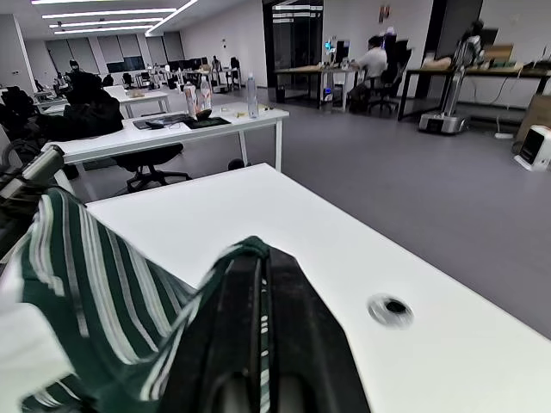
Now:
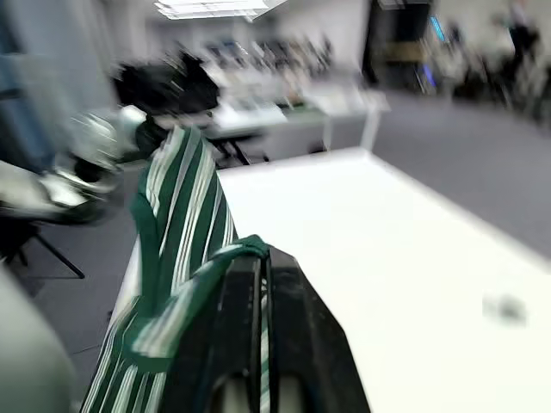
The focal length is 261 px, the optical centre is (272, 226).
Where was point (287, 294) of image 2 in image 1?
on the gripper
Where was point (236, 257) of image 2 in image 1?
on the gripper
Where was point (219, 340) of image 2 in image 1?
on the gripper
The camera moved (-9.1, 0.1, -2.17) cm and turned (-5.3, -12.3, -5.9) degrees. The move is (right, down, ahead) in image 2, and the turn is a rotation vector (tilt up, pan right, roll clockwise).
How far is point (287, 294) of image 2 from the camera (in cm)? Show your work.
Match in image 1: it moves with the camera, so can't triangulate
Estimated depth: about 6.9 cm
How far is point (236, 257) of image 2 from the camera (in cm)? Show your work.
Match in image 1: it moves with the camera, so can't triangulate
Estimated depth: about 8.7 cm
